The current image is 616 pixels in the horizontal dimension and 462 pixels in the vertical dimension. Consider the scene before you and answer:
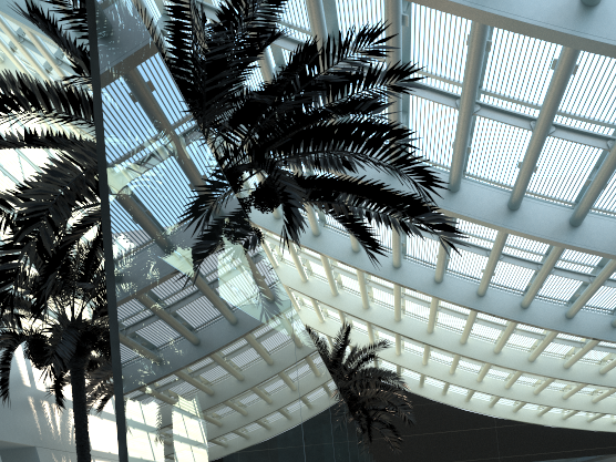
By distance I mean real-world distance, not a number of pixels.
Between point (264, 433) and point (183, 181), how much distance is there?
4.87 ft

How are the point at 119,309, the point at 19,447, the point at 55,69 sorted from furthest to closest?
the point at 55,69, the point at 19,447, the point at 119,309

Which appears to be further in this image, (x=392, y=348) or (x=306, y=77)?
(x=392, y=348)

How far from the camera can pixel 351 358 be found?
29.4 metres

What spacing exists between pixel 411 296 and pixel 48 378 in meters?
9.10

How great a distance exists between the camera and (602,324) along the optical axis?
20650 mm

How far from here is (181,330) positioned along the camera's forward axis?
265 cm

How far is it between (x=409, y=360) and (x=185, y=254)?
100 feet

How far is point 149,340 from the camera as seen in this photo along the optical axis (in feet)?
7.46

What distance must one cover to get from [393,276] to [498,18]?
39.9 ft

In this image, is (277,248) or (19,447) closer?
(19,447)

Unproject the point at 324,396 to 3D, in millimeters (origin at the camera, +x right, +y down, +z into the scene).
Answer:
(139, 1380, 8070)

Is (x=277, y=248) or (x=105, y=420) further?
(x=277, y=248)

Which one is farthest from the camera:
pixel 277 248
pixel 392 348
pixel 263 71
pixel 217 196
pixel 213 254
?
pixel 392 348

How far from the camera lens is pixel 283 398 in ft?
16.3

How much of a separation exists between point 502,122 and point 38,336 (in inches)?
306

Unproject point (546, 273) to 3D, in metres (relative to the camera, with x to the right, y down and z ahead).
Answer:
(4.33, 0.78, 17.89)

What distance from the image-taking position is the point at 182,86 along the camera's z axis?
9.88 meters

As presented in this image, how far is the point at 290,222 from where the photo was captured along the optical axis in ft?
26.5

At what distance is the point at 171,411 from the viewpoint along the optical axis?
2395 millimetres

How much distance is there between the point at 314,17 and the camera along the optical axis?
11.8m

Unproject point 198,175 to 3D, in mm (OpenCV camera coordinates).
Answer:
(-362, -177, 3280)

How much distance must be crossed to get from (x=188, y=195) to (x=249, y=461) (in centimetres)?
111
